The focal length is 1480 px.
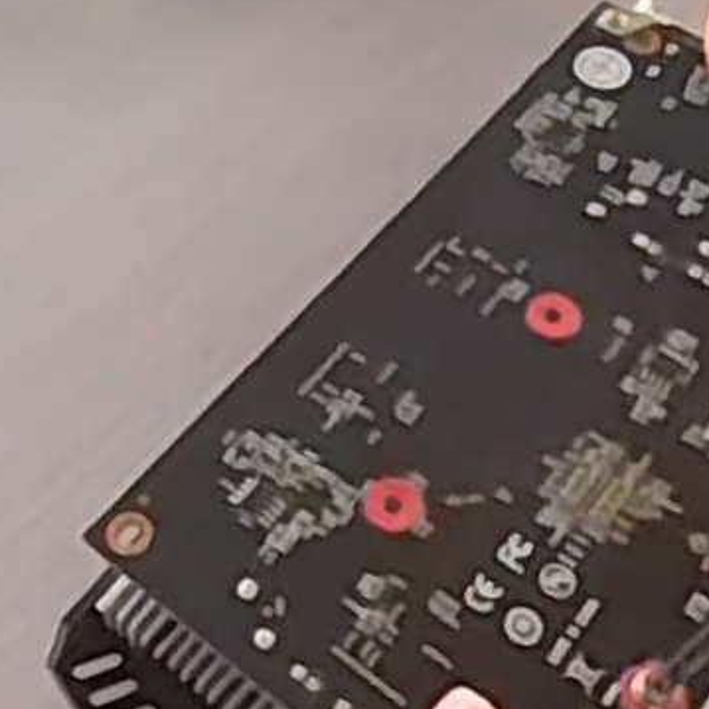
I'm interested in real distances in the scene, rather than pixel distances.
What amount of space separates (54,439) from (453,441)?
0.261 ft

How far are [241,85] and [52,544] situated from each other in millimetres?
113

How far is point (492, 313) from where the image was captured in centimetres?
24.4

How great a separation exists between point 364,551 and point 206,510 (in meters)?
0.02

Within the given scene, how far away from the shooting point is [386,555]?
8.64 inches

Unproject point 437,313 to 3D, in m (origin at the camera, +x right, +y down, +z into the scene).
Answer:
(0.013, -0.007, 0.243)

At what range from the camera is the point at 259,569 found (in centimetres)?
21.7

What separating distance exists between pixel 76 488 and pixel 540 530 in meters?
0.09

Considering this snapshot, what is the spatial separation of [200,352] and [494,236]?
64mm

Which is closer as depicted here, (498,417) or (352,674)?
(352,674)

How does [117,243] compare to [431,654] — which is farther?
[117,243]

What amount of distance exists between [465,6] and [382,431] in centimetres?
13.9

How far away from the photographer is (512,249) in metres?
0.25

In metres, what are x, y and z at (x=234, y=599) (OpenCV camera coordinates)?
(-0.017, 0.034, 0.215)

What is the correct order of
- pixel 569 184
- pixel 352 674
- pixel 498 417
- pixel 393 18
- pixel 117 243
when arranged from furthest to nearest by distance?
pixel 393 18 → pixel 117 243 → pixel 569 184 → pixel 498 417 → pixel 352 674

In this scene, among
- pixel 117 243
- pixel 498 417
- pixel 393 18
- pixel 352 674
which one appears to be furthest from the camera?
pixel 393 18

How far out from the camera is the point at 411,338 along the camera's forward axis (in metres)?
0.24

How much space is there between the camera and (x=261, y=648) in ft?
0.69

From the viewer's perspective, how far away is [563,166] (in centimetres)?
26.1

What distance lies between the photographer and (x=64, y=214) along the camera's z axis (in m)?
0.30

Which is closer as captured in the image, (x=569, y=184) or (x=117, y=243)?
(x=569, y=184)

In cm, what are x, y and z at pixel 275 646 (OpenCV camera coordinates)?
(-1.1, 4.0, 21.2)

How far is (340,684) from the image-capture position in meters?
0.21
